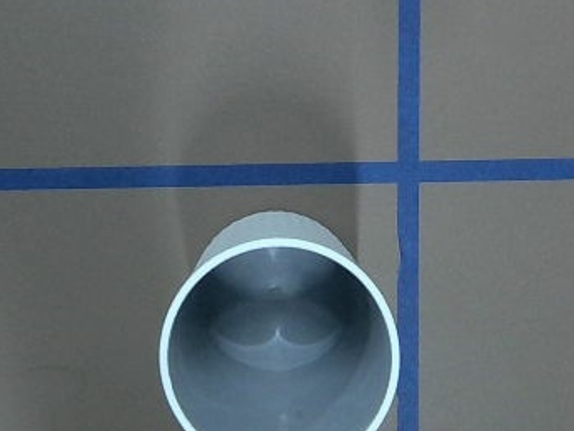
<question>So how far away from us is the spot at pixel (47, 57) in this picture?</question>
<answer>34.5 cm</answer>
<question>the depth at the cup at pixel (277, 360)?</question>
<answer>36.5 cm</answer>
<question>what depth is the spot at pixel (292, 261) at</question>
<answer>36.2 cm</answer>
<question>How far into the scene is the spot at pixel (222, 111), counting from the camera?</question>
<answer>35.1 cm</answer>
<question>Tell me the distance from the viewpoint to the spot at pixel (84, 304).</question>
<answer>36.4 cm</answer>
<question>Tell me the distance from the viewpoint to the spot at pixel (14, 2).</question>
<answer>34.1 cm</answer>
